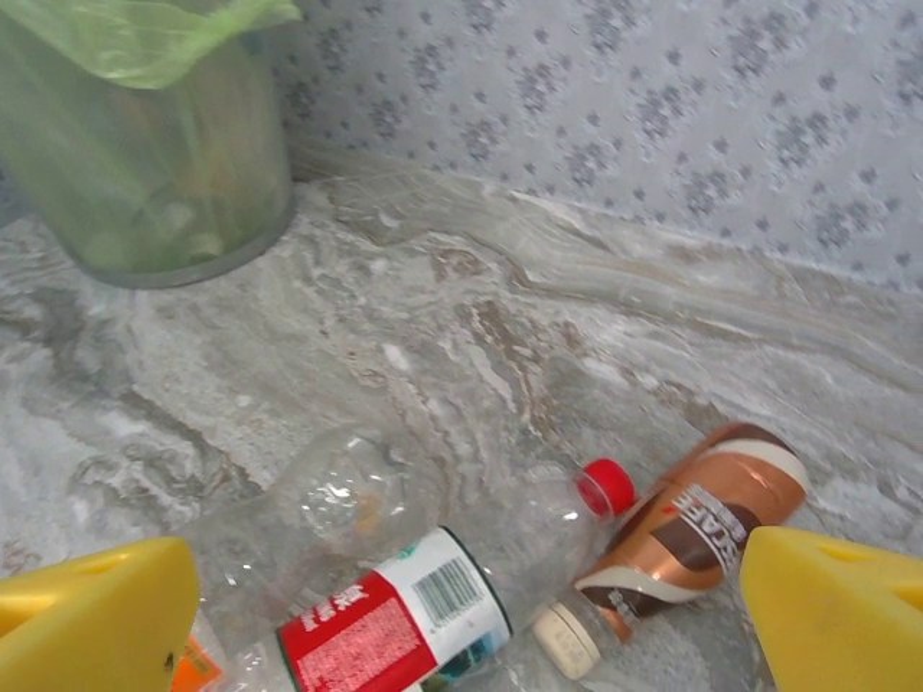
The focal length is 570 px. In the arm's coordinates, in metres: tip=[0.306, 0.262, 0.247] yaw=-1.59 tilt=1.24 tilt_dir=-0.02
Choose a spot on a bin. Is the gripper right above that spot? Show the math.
Bin: pixel (144, 159)
Going straight down, the gripper lands: below the image
Gap right in the image ≈ -0.228 m
Gap up in the image ≈ 0.342 m
Image right, in the arm's axes = (cos(yaw), sin(yaw)) = (cos(-1.59), sin(-1.59)) = (-0.019, -1.000)
Image up, in the arm's axes = (-sin(yaw), cos(yaw)) = (1.000, -0.019)
Move = gap right × image right + gap up × image up = -0.228 × (-0.019, -1.000) + 0.342 × (1.000, -0.019) = (0.346, 0.222) m
New position = tip + move = (0.306, 0.262) + (0.346, 0.222) = (0.652, 0.484) m
Length of the move = √(0.346² + 0.222²) = 0.411 m
Lined up (within 0.02 m)? 0.411 ≥ 0.02, so no
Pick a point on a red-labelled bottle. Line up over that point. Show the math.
Red-labelled bottle: pixel (390, 619)
Going straight down, the gripper lands: below the image
Gap right in the image ≈ -0.036 m
Gap up in the image ≈ 0.050 m
Image right, in the arm's axes = (cos(yaw), sin(yaw)) = (cos(-1.59), sin(-1.59)) = (-0.019, -1.000)
Image up, in the arm's axes = (-sin(yaw), cos(yaw)) = (1.000, -0.019)
Move = gap right × image right + gap up × image up = -0.036 × (-0.019, -1.000) + 0.050 × (1.000, -0.019) = (0.051, 0.035) m
New position = tip + move = (0.306, 0.262) + (0.051, 0.035) = (0.357, 0.297) m
Length of the move = √(0.051² + 0.035²) = 0.062 m
Already lined up (within 0.02 m)? 0.062 ≥ 0.02, so no
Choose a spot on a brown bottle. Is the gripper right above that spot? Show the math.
Brown bottle: pixel (692, 534)
Going straight down, the gripper lands: below the image
Gap right in the image ≈ 0.109 m
Gap up in the image ≈ 0.089 m
Image right, in the arm's axes = (cos(yaw), sin(yaw)) = (cos(-1.59), sin(-1.59)) = (-0.019, -1.000)
Image up, in the arm's axes = (-sin(yaw), cos(yaw)) = (1.000, -0.019)
Move = gap right × image right + gap up × image up = 0.109 × (-0.019, -1.000) + 0.089 × (1.000, -0.019) = (0.087, -0.111) m
New position = tip + move = (0.306, 0.262) + (0.087, -0.111) = (0.393, 0.151) m
Length of the move = √(0.087² + (-0.111)²) = 0.141 m
Lined up (within 0.02 m)? 0.141 ≥ 0.02, so no
